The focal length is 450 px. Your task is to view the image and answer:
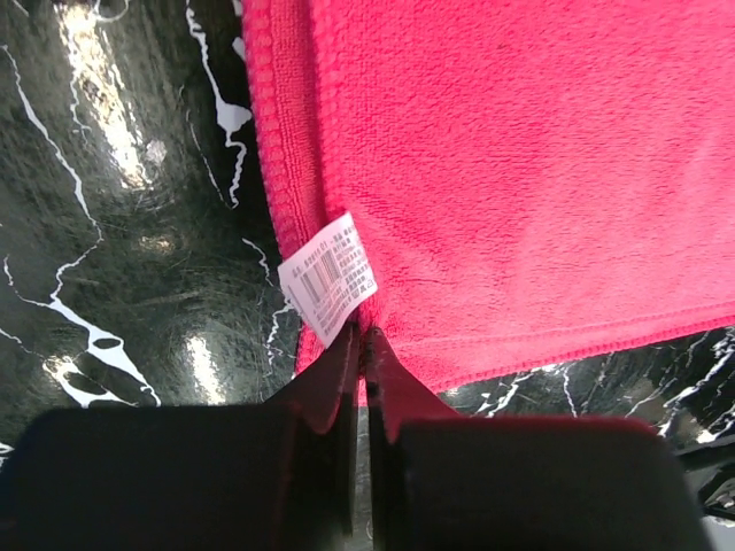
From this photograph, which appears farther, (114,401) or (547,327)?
(547,327)

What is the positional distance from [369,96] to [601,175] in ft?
0.28

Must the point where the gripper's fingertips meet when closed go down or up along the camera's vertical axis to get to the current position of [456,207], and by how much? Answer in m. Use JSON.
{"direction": "up", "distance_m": 0.041}

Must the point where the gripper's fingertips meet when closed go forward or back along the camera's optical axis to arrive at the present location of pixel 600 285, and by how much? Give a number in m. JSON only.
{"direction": "forward", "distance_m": 0.028}

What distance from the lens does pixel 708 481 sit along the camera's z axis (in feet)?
1.22

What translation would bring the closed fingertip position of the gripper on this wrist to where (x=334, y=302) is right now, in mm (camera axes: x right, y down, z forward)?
(-8, -13, -25)

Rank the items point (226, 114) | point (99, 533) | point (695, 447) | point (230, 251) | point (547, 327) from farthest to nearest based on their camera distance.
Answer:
point (695, 447) > point (547, 327) > point (230, 251) > point (226, 114) > point (99, 533)

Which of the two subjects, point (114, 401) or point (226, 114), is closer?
point (226, 114)

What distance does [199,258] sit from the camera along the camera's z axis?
0.13 m

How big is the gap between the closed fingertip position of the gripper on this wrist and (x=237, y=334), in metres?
0.04

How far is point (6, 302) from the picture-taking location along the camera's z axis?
0.12 m

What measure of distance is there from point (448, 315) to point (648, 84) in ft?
0.31

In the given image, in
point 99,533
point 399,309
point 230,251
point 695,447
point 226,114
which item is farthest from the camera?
point 695,447

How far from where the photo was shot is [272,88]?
0.10 meters

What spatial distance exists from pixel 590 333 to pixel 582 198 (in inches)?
2.90

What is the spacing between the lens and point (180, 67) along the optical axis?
0.10 m

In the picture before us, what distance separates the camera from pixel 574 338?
19.5 cm

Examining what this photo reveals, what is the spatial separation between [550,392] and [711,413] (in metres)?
0.16

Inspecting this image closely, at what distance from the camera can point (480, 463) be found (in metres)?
0.03

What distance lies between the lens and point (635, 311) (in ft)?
0.64

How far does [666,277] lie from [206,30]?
0.626 feet

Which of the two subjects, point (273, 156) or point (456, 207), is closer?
point (273, 156)

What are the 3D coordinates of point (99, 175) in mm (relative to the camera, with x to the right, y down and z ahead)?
(-66, -26, 109)

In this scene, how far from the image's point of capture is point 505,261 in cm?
15.5

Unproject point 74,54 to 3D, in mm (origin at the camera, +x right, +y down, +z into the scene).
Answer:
(-62, -48, 94)

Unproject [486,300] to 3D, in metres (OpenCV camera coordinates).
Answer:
(0.043, 0.007, 0.164)

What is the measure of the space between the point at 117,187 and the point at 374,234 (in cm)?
6.9
